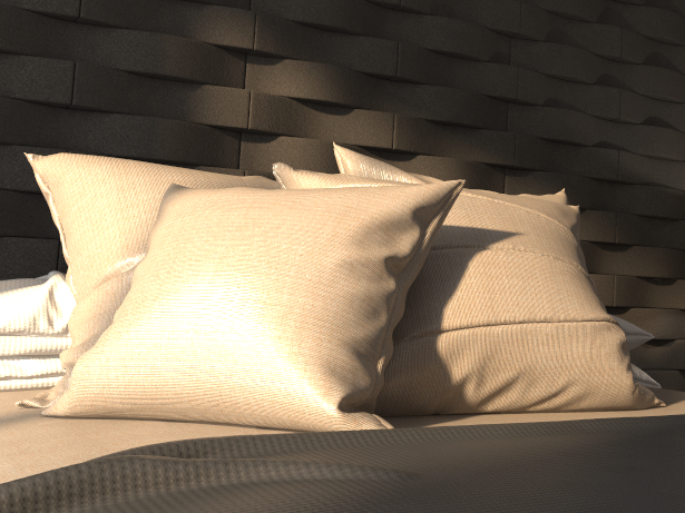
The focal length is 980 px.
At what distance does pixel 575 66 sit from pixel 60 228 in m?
1.67

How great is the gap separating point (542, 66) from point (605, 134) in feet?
1.06

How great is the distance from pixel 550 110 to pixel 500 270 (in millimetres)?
1414

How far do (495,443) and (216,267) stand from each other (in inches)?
19.3

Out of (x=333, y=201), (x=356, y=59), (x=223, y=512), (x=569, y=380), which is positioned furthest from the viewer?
(x=356, y=59)

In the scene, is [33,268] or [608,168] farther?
[608,168]

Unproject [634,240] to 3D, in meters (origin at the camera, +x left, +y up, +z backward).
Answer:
(-0.92, 0.05, -3.03)

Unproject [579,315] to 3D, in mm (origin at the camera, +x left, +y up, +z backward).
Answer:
(-392, -100, -1603)

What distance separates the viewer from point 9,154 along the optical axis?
228 cm

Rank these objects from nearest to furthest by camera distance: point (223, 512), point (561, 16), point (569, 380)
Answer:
1. point (223, 512)
2. point (569, 380)
3. point (561, 16)

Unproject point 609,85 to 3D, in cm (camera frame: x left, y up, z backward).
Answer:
(-85, 55, -303)

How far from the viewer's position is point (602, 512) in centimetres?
81

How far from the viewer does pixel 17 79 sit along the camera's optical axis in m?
2.29

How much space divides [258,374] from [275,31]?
140 centimetres

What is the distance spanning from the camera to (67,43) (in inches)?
92.7

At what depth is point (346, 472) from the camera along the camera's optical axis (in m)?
0.94

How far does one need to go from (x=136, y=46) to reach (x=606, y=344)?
1.36 meters

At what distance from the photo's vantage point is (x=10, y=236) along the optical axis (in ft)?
7.51

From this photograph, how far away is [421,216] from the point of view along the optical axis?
151cm

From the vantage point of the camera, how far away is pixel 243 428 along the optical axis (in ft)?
4.50

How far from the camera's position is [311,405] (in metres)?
1.29

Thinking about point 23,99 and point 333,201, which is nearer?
point 333,201

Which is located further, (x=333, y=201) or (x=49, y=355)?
(x=49, y=355)
